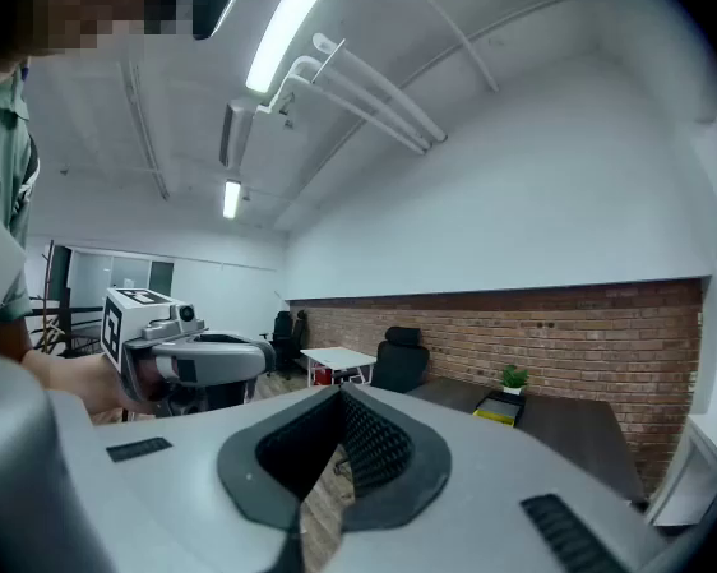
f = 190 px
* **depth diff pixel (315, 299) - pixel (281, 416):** 3.0 m
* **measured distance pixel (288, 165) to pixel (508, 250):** 2.5 m
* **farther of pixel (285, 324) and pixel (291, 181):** pixel (285, 324)
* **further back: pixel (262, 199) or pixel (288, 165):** pixel (262, 199)
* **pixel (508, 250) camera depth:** 1.0 m
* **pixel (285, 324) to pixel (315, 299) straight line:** 1.1 m
